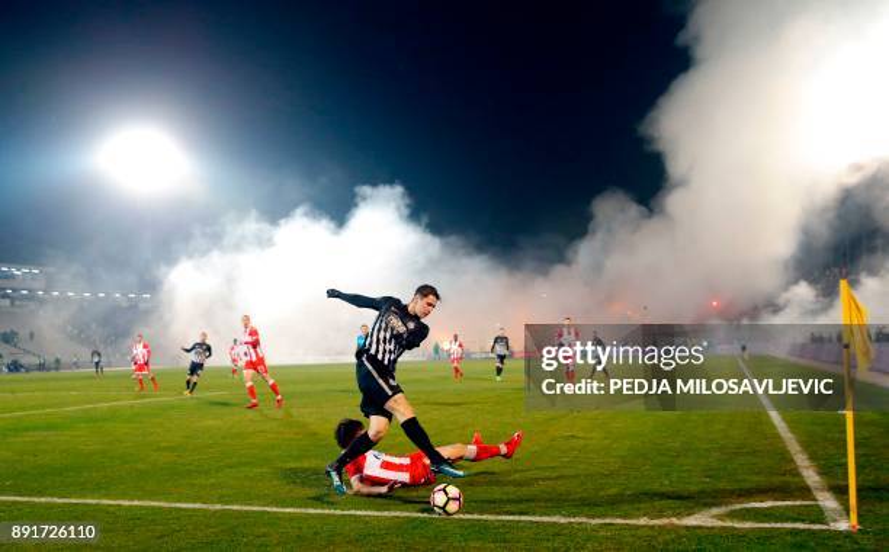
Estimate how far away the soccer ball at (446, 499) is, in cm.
657.4
